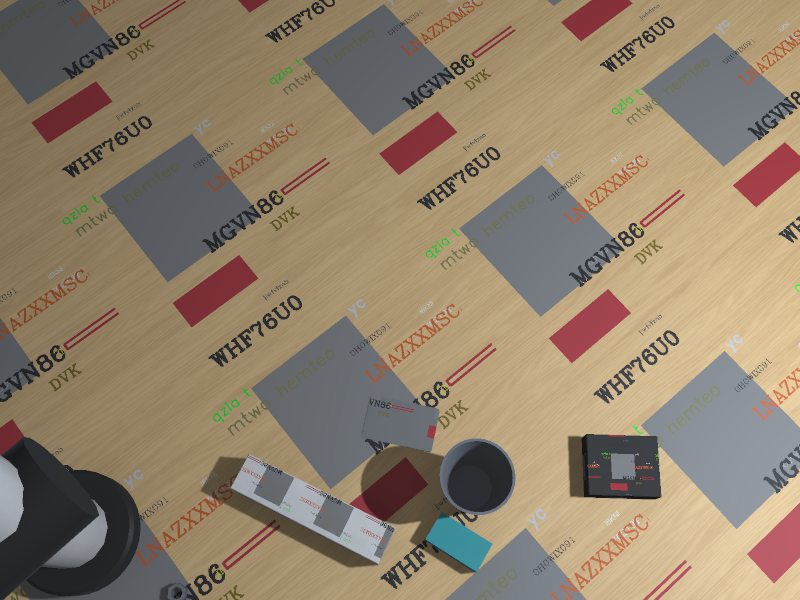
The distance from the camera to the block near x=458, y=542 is 975 millimetres.
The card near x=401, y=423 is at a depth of 1040 millimetres.
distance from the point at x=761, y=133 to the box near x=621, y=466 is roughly 520 millimetres
